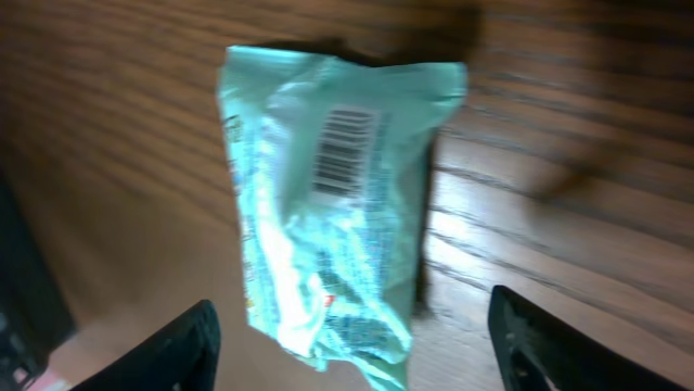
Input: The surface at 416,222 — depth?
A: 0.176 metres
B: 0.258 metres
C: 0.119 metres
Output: C: 0.119 metres
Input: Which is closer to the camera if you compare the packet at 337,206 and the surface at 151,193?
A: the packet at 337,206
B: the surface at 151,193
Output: A: the packet at 337,206
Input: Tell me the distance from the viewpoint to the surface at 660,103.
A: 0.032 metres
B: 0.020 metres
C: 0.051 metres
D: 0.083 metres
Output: D: 0.083 metres
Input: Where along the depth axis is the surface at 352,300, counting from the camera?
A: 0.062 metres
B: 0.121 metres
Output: B: 0.121 metres
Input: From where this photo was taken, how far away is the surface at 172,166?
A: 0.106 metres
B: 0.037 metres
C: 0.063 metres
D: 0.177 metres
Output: D: 0.177 metres
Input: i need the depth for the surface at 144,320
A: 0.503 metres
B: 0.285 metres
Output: B: 0.285 metres
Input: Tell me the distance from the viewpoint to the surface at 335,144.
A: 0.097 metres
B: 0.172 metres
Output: A: 0.097 metres
